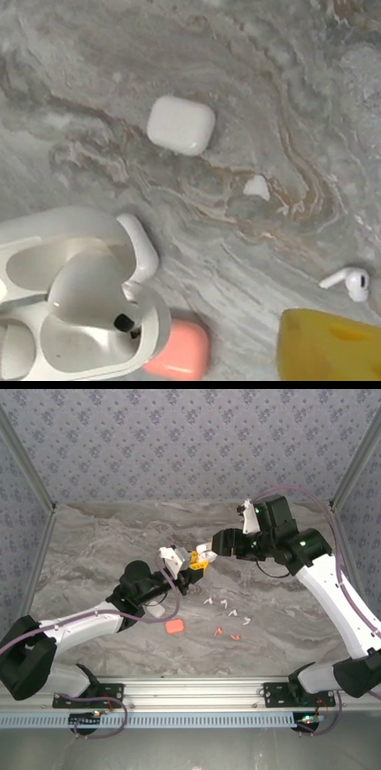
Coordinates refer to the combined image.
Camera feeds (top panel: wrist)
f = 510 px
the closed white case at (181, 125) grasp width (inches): 2.2
